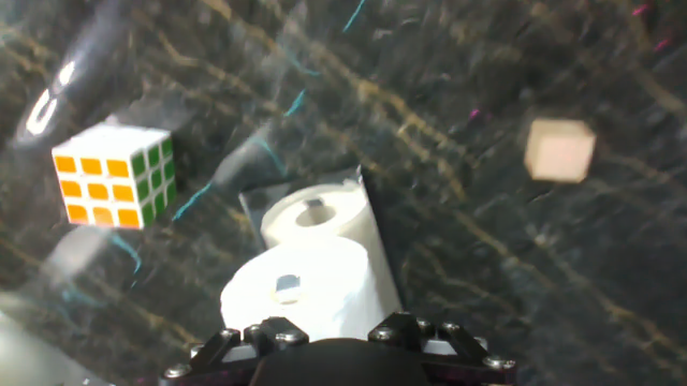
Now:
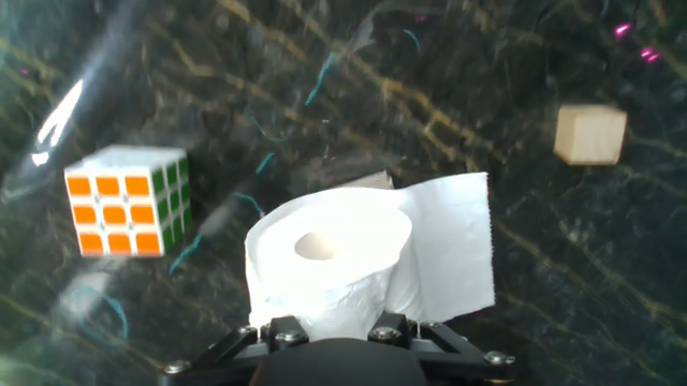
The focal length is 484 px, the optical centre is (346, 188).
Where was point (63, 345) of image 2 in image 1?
[63, 290]
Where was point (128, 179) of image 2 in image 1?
[109, 162]
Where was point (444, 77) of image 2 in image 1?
[421, 82]
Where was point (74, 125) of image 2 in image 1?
[67, 102]
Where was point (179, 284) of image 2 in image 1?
[166, 248]
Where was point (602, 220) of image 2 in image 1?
[570, 228]
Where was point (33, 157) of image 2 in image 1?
[30, 126]
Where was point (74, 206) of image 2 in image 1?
[61, 180]
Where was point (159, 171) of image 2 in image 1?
[140, 154]
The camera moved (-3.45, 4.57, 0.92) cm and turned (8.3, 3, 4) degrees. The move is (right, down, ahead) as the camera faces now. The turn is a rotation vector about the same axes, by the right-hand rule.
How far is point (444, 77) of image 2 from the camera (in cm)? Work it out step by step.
Match in image 1: (421, 82)
Lens distortion: small
With the camera's turn undone = (421, 82) rotated by (-8.3, -3, -4) degrees = (389, 150)
Parallax in y = 150 - 77 = 73 px
Pixels from centre = 150 - 188 = -38 px
Depth = (focal length × move down - pixels from centre × move ahead) / parallax = (484 × 4.57 - (-38) × 0.92) / 73 = (2211.88 - (-34.96)) / 73 = 2246.84 / 73 = 30.8 cm
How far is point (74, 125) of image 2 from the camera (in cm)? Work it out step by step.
Match in image 1: (67, 102)
Lens distortion: small
With the camera's turn undone = (67, 102) rotated by (-8.3, -3, -4) degrees = (33, 192)
Parallax in y = 192 - 125 = 67 px
Pixels from centre = 192 - 188 = 4 px
Depth = (focal length × move down - pixels from centre × move ahead) / parallax = (484 × 4.57 - 4 × 0.92) / 67 = (2211.88 - 3.68) / 67 = 2208.2 / 67 = 33.0 cm
